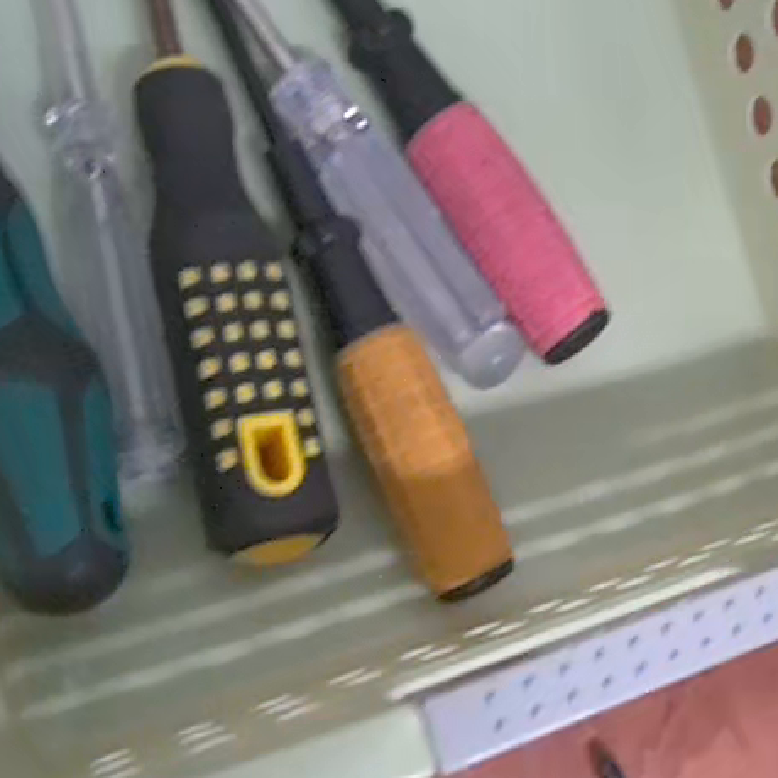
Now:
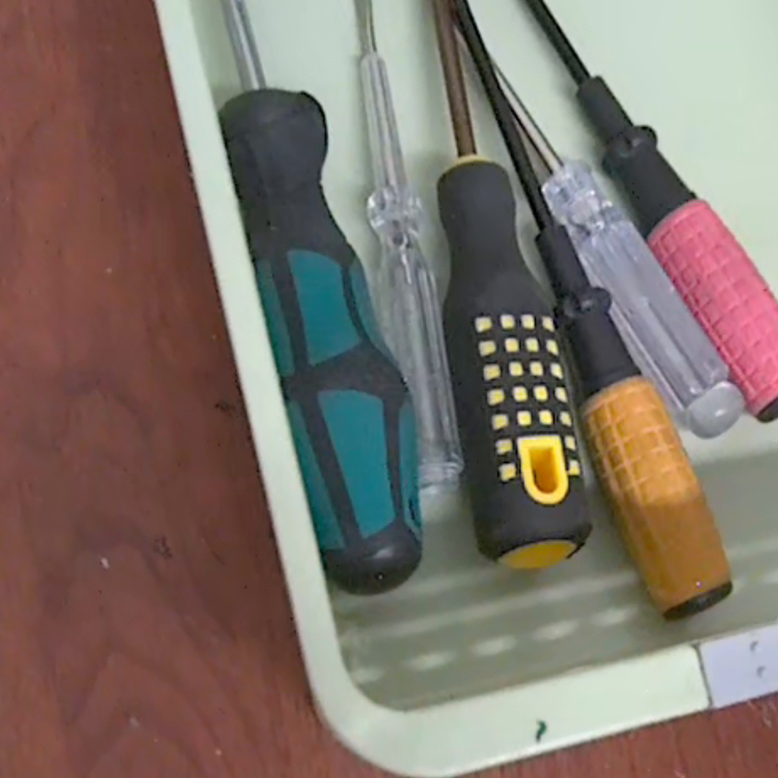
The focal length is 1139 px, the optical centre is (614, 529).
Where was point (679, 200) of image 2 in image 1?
[440, 103]
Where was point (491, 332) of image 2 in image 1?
[199, 287]
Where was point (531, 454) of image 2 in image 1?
[256, 436]
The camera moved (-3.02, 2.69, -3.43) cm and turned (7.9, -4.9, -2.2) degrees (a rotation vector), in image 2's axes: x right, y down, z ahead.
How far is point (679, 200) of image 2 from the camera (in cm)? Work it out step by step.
In image 1: (440, 103)
Lens distortion: small, but non-square pixels can throw off triangulation
Depth: about 29.7 cm
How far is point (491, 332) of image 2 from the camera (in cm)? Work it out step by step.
In image 1: (199, 287)
Lens distortion: small, but non-square pixels can throw off triangulation
Depth: about 26.1 cm
